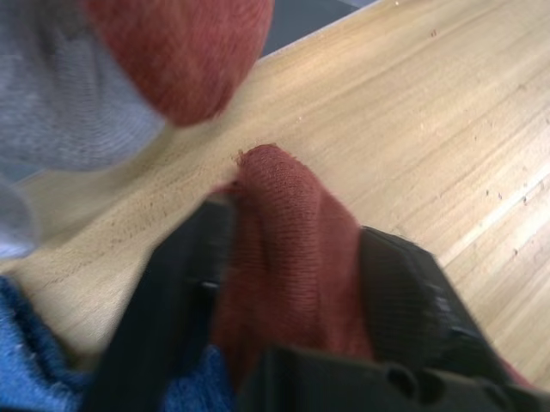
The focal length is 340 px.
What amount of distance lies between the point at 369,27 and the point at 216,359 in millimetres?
161

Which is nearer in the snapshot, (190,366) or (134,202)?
(190,366)

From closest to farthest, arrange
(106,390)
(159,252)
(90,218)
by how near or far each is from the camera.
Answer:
1. (106,390)
2. (159,252)
3. (90,218)

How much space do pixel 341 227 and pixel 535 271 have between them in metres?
0.10

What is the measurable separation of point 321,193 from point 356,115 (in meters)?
0.07

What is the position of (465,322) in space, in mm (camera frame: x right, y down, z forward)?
(38, 24, 67)

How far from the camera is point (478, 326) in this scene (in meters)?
0.07

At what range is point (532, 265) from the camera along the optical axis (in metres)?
0.14

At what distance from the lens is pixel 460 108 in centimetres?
15.7

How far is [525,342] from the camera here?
0.13m

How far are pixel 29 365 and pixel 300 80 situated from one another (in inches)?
5.46

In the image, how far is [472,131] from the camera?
0.15 metres

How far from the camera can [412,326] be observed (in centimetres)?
7.3

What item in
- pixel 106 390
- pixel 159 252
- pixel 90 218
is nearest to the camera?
pixel 106 390

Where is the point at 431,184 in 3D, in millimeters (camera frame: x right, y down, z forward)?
(67, -9, 144)

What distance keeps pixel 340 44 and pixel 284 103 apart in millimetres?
44

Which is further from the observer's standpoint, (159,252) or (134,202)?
(134,202)

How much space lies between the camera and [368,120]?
5.83 inches

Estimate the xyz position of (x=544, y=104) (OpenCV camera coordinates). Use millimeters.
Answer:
(132, -50, 162)

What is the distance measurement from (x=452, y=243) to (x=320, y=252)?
0.08 m

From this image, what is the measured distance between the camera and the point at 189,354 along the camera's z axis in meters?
0.06

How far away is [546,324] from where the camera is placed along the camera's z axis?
13.0 cm

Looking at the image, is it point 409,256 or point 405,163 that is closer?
point 409,256
